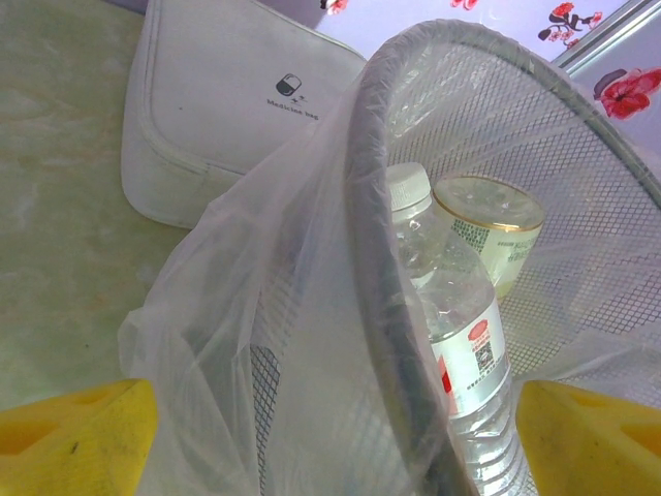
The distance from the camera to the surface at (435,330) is 187 mm.
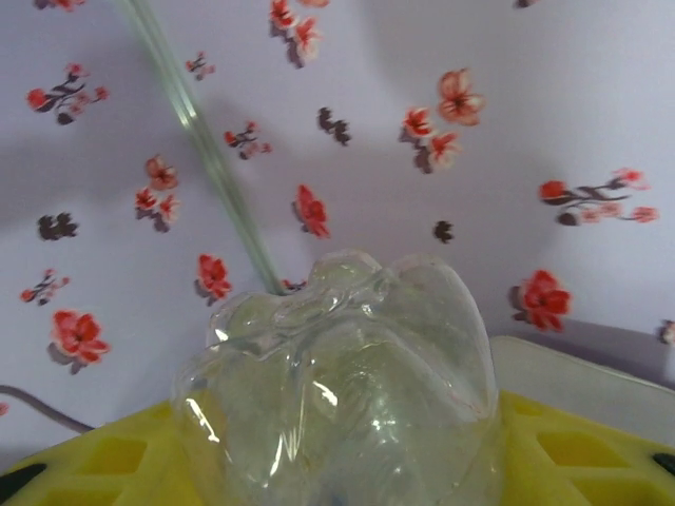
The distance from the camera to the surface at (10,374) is 629 mm.
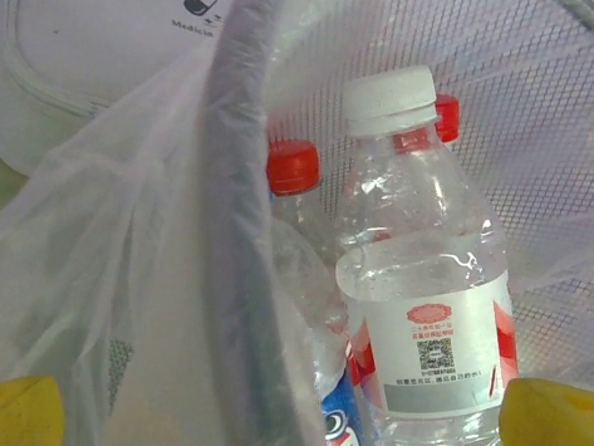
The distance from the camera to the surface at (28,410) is 85 mm.
